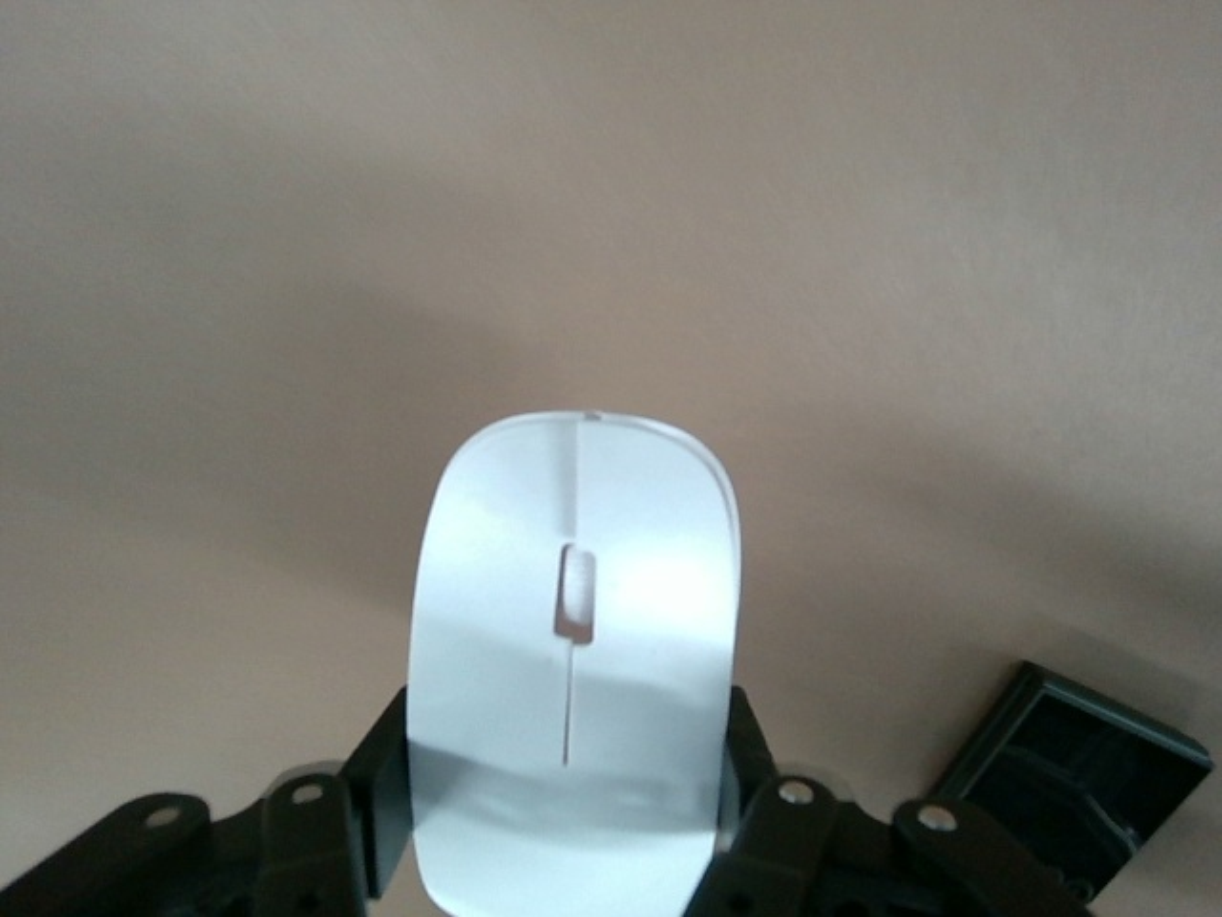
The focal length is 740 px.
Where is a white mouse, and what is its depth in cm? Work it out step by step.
Pixel: (575, 616)
Endpoints: (411, 656), (729, 679)
Size in the image = sqrt((729 - 411)^2 + (679 - 656)^2) = 319 px
True size ≈ 5.6 cm
Depth = focal length * true size / size in the image = 740 * 5.6 / 319 = 13.0 cm
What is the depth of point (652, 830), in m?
0.134
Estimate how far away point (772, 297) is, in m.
0.243
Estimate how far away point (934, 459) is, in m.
0.254
